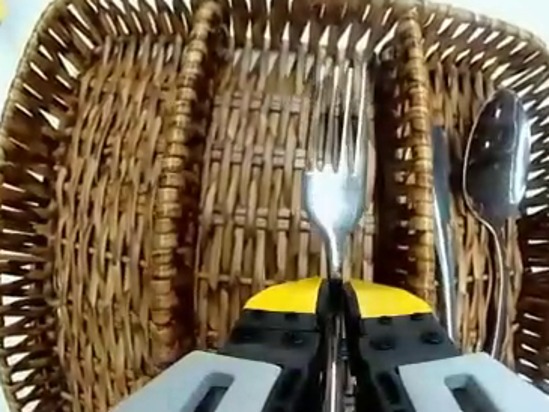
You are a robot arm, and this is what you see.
Tell me the distance between the camera and the spoon at [495, 170].
About 11.5cm
What distance is there between the surface at [113, 178] and the fork at [334, 185]?
About 10.2cm
Depth estimate for the fork at [334, 185], please.
About 13.2cm
What is the true 3D distance from the surface at [247, 230] to the spoon at [495, 170]?
About 11.1cm
